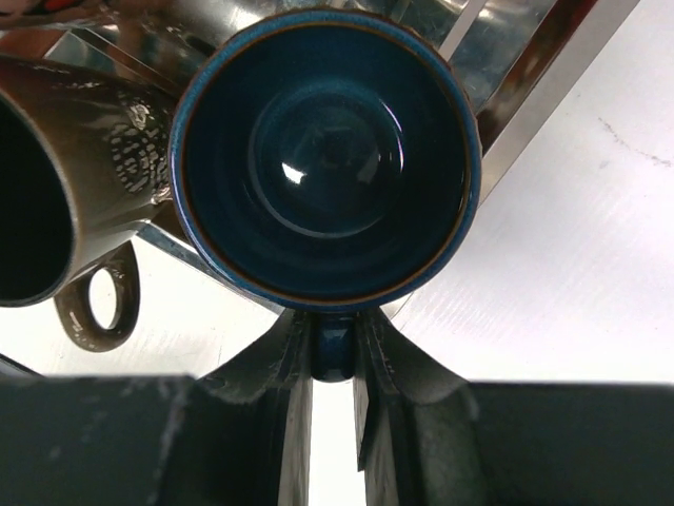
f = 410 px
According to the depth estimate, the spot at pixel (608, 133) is 15.7 cm from the camera.
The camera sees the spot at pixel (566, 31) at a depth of 14.2 cm.
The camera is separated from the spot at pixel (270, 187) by 13.1 cm.
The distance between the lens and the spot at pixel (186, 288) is 20.7 cm.
